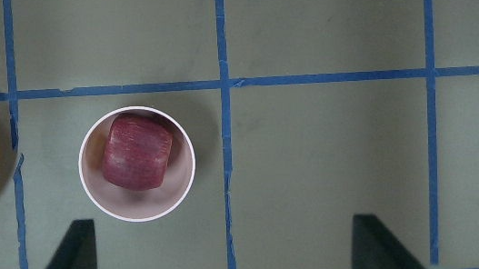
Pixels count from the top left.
[request] Would you mind estimating how wide the bowl near <130, 205> is?
[reply] 12.1 cm
[request] From the camera, how far is the bowl near <130, 205>?
[reply] 45.7 cm
